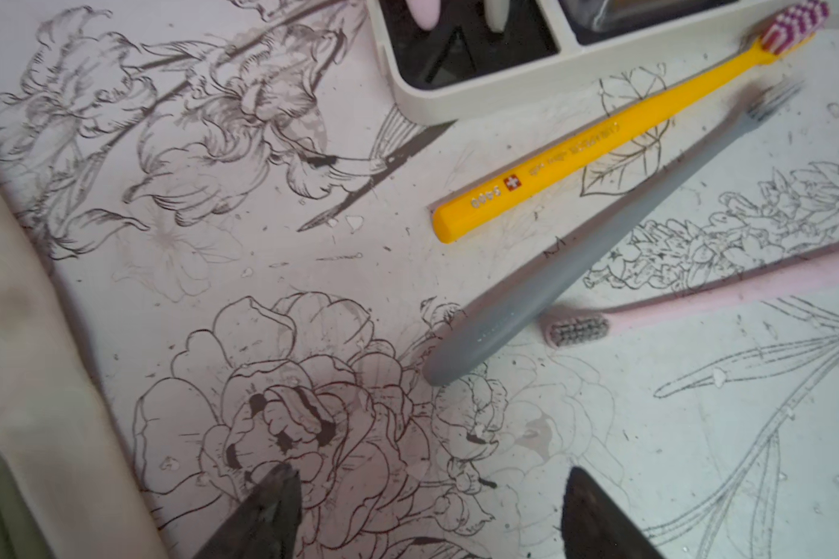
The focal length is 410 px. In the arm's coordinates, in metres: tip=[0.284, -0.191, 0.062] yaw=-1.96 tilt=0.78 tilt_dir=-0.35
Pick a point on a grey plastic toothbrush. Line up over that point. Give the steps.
Grey plastic toothbrush: at (488, 328)
Going straight down, the gripper lands at: (436, 456)
Offset right in the picture: about 0.020 m
Offset up in the picture: about 0.042 m
Picture right, in the arm's axes = (cos(yaw), sin(yaw)) = (cos(-1.96), sin(-1.96)) = (-0.379, -0.925)
Picture up, in the arm's axes = (-sin(yaw), cos(yaw)) = (0.925, -0.379)
Move = offset right * picture right + offset up * picture up = 0.020 * (-0.379, -0.925) + 0.042 * (0.925, -0.379) = (0.031, -0.034) m
Target = tip + move = (0.284, -0.191) + (0.031, -0.034) = (0.315, -0.225) m
Distance to move = sqrt(0.031^2 + (-0.034)^2) = 0.046 m
Lined up before the move (within 0.02 m)? 0.046 >= 0.02, so no
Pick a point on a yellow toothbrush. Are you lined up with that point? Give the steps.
Yellow toothbrush: at (528, 178)
Going straight down, the gripper lands at: (436, 456)
Offset right in the picture: about 0.038 m
Offset up in the picture: about 0.097 m
Picture right, in the arm's axes = (cos(yaw), sin(yaw)) = (cos(-1.96), sin(-1.96)) = (-0.379, -0.925)
Picture up, in the arm's axes = (-sin(yaw), cos(yaw)) = (0.925, -0.379)
Move = offset right * picture right + offset up * picture up = 0.038 * (-0.379, -0.925) + 0.097 * (0.925, -0.379) = (0.075, -0.072) m
Target = tip + move = (0.284, -0.191) + (0.075, -0.072) = (0.359, -0.263) m
Distance to move = sqrt(0.075^2 + (-0.072)^2) = 0.104 m
Lined up (within 0.02 m)? 0.104 >= 0.02, so no
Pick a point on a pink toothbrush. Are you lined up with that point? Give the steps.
Pink toothbrush: at (813, 270)
Going straight down, the gripper lands at: (436, 456)
Offset right in the picture: about 0.144 m
Offset up in the picture: about 0.061 m
Picture right, in the arm's axes = (cos(yaw), sin(yaw)) = (cos(-1.96), sin(-1.96)) = (-0.379, -0.925)
Picture up, in the arm's axes = (-sin(yaw), cos(yaw)) = (0.925, -0.379)
Move = offset right * picture right + offset up * picture up = 0.144 * (-0.379, -0.925) + 0.061 * (0.925, -0.379) = (0.002, -0.156) m
Target = tip + move = (0.284, -0.191) + (0.002, -0.156) = (0.286, -0.347) m
Distance to move = sqrt(0.002^2 + (-0.156)^2) = 0.156 m
Lined up (within 0.02 m)? 0.156 >= 0.02, so no
